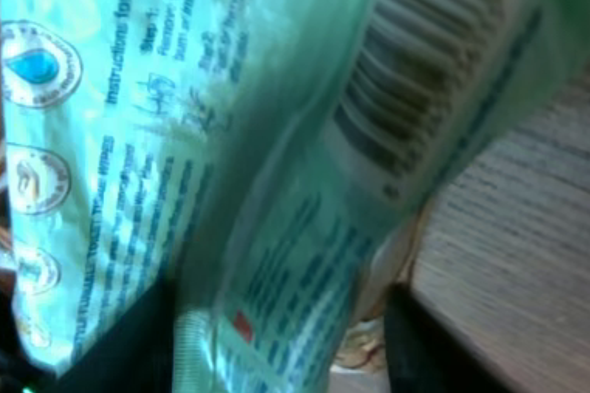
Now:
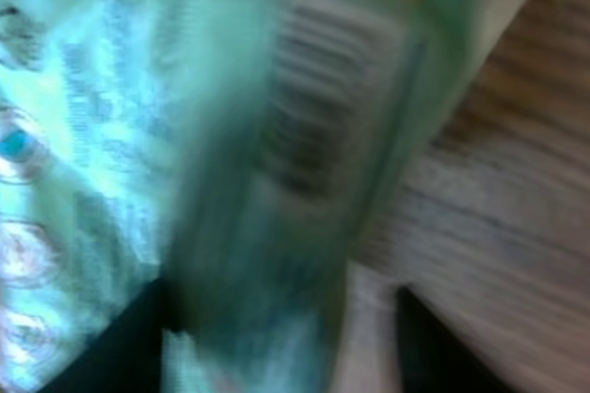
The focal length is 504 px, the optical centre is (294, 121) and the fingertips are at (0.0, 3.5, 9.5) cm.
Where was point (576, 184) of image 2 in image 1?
out of view
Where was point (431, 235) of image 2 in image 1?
[541, 181]
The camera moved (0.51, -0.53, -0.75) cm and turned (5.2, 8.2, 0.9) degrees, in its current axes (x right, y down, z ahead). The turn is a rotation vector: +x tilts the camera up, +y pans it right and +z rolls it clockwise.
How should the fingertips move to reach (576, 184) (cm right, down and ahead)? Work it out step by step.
Match in image 1: out of view, so can't triangulate
Estimated depth ~ 10.3 cm
Right of the camera = (x - centre x) * depth / focal length = (576 - 294) * 10.3 / 504 = 5.8 cm
Down from the camera = (y - centre y) * depth / focal length = (184 - 121) * 10.3 / 504 = 1.3 cm
Offset = (right, down, depth) - fingertips = (5.8, 1.3, 10.3) - (0.0, 3.5, 9.5) = (5.8, -2.2, 0.8) cm
Between the fingers? no
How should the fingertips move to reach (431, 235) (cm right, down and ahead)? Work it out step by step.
Match in image 1: (541, 181)
Lens distortion: small
Without the rotation = (541, 181) rotated by (-5.2, -8.2, -0.9) degrees = (461, 220)
Parallax in x = 461 - 431 = 30 px
Pixels from centre = 461 - 294 = 167 px
Depth = (focal length * move right - pixels from centre * move ahead) / parallax = (504 * 0.51 - 167 * (-0.75)) / 30 = (257.04 - (-125.25)) / 30 = 382.29 / 30 = 12.7 cm
Right of the camera = (x - centre x) * depth / focal length = (431 - 294) * 12.7 / 504 = 3.5 cm
Down from the camera = (y - centre y) * depth / focal length = (235 - 121) * 12.7 / 504 = 2.9 cm
Offset = (right, down, depth) - fingertips = (3.5, 2.9, 12.7) - (0.0, 3.5, 9.5) = (3.5, -0.6, 3.2) cm
Between the fingers? no
